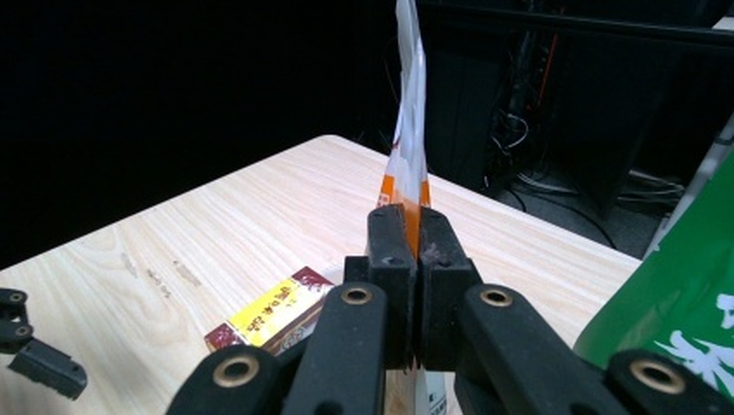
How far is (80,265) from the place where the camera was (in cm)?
37.9

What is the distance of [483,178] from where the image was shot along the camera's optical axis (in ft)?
4.836

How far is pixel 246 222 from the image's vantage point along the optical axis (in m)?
0.432

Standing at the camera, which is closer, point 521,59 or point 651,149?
point 521,59

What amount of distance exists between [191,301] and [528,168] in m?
1.655

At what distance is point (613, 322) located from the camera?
13.6cm

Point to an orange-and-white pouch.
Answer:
[411, 111]

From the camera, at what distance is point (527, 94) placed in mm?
1599

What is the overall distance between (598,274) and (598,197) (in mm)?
1169

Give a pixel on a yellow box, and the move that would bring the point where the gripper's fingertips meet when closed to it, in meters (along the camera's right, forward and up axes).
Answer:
[276,313], offset (-0.050, 0.057, -0.042)

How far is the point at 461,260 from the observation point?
7.7cm

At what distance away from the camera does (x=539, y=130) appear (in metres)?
1.619

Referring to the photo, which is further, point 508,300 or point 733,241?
point 733,241

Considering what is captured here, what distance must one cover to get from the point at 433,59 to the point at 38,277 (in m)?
1.224

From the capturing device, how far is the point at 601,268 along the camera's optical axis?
1.191ft

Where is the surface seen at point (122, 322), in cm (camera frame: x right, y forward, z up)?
(-21.0, 32.0, -9.9)

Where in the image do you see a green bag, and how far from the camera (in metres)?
[684,303], 0.110 metres

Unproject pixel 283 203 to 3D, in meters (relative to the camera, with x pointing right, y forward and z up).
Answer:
(-0.103, 0.463, 0.005)

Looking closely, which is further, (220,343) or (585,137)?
(585,137)

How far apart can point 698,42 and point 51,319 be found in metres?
1.055
